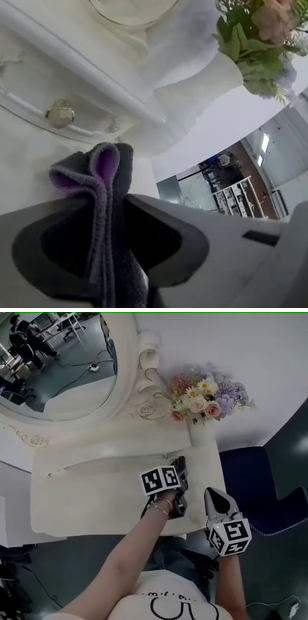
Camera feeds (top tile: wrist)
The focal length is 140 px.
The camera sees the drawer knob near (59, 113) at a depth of 3 inches.
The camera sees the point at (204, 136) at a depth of 21 inches.
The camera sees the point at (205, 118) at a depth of 17 inches.
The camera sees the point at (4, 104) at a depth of 3 inches.
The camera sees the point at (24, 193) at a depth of 3 inches.
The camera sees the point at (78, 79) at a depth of 3 inches.
